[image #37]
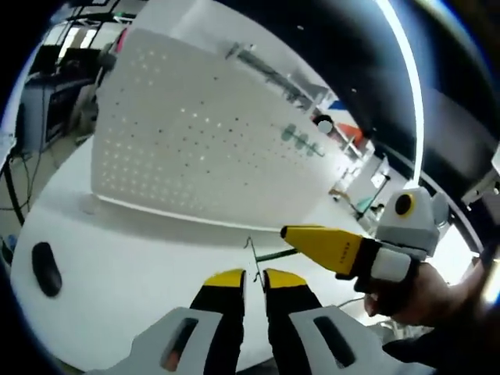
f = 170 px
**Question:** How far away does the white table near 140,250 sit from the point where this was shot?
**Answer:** 26.6 centimetres

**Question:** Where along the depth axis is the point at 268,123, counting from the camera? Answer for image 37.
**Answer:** 33.4 centimetres

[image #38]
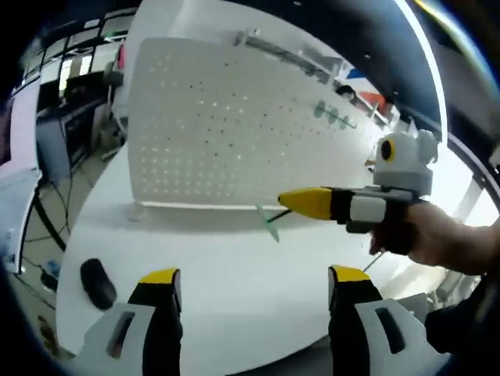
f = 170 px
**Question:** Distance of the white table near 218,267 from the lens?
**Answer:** 30.5 centimetres

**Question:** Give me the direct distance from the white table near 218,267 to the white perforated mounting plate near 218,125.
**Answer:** 27.6 centimetres

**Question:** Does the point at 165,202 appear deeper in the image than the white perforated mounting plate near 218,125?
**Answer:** yep

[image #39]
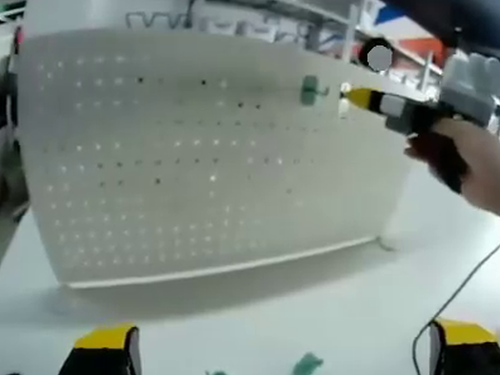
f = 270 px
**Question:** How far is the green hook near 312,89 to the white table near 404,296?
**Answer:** 41.3 centimetres

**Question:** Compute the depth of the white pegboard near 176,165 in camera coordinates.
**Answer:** 34.4 centimetres

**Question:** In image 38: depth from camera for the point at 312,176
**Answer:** 47.0 centimetres

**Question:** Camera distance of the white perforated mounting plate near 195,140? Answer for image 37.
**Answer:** 30.1 centimetres

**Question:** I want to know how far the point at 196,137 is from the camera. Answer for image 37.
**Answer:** 29.7 centimetres

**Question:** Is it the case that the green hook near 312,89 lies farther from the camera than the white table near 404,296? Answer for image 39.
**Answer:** nope

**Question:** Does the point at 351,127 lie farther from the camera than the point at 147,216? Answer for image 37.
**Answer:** yep

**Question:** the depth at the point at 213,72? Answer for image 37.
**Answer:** 23.0 centimetres

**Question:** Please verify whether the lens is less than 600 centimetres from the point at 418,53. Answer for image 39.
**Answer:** yep

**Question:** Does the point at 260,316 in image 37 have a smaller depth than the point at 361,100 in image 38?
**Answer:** yep

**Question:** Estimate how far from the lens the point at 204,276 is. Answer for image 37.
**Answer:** 30.9 centimetres

